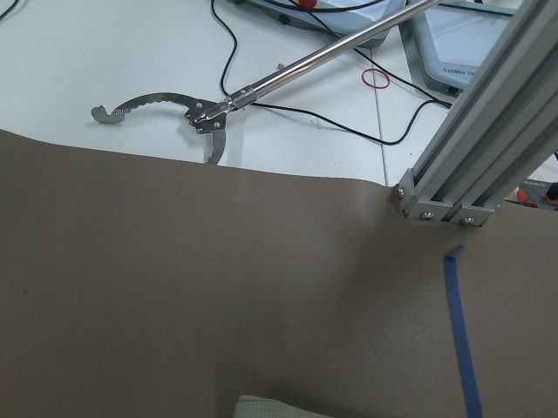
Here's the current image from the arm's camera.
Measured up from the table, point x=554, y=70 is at 13.4 centimeters.
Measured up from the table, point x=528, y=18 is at 15.0 centimeters.
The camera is 24.9 centimeters above the table.
